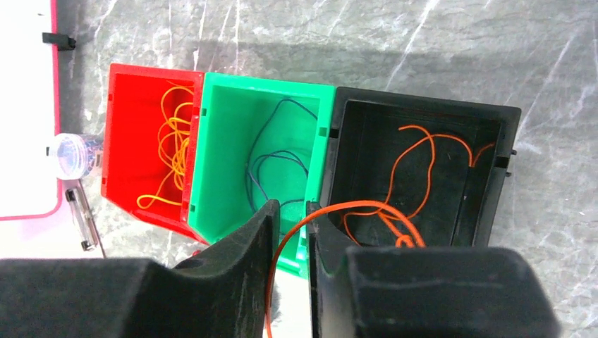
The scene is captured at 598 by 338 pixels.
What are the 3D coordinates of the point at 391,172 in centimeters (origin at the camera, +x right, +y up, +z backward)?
(8.3, -0.4, -29.2)

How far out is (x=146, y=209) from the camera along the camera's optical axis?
0.360 metres

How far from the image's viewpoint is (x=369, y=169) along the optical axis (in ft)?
0.980

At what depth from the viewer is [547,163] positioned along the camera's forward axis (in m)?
0.250

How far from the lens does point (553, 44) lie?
243 mm

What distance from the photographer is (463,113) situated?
0.652 feet

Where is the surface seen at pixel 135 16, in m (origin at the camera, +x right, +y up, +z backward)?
(-0.221, 0.198, -0.397)

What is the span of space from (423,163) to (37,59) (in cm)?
50.1

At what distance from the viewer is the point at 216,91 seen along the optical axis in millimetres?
272

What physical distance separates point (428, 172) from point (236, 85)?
0.187 m

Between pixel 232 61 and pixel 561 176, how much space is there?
33.5cm

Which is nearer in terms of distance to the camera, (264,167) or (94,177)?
(264,167)

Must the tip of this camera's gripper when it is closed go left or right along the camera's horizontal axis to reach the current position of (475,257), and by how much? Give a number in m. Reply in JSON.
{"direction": "right", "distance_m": 0.025}

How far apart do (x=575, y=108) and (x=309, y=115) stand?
8.74 inches

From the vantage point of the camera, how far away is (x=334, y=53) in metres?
0.307

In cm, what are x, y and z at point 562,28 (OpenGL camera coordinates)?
(20.4, 11.0, -24.0)

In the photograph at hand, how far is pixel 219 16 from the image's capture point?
1.152ft

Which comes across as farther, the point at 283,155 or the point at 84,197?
the point at 84,197

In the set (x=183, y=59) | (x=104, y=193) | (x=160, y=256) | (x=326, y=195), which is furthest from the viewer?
(x=160, y=256)

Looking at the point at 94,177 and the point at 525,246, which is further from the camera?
the point at 94,177

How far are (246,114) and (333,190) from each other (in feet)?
0.464

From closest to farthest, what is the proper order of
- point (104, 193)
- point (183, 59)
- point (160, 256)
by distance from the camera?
point (104, 193), point (183, 59), point (160, 256)

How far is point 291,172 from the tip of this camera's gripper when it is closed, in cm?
18.0

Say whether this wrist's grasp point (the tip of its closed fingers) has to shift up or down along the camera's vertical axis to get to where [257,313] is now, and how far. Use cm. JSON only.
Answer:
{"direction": "down", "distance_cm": 2.9}

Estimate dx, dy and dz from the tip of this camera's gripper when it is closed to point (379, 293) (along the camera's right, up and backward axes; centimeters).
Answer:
(1.4, 0.5, 11.6)

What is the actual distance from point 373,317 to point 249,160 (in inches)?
12.67

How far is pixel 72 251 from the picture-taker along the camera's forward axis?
0.473 meters
